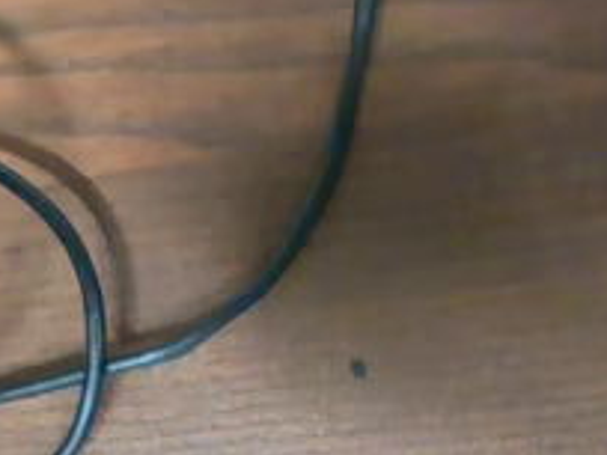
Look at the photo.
The point at [203, 272] — depth, in inches? Round it. Leave out the unit.
Answer:
9
The point at [58, 239] — depth, in inches? Round it. Leave out the unit.
Answer:
10
The point at [293, 251] — depth, in inches? Round it. Leave out the unit.
Answer:
9
The point at [123, 432] — depth, in inches? Round it. Leave out the unit.
Answer:
9
The point at [441, 215] — depth, in inches? Round it. Leave out the unit.
Answer:
9
The point at [260, 176] — depth, in inches? Round it. Leave out the unit.
Answer:
9
distance camera the point at [581, 275]
Answer in inches. Round it. Leave out the unit.
Answer:
9
dist the point at [581, 275] to the point at [58, 239], in inches? Round it. Leave out the unit.
Answer:
5
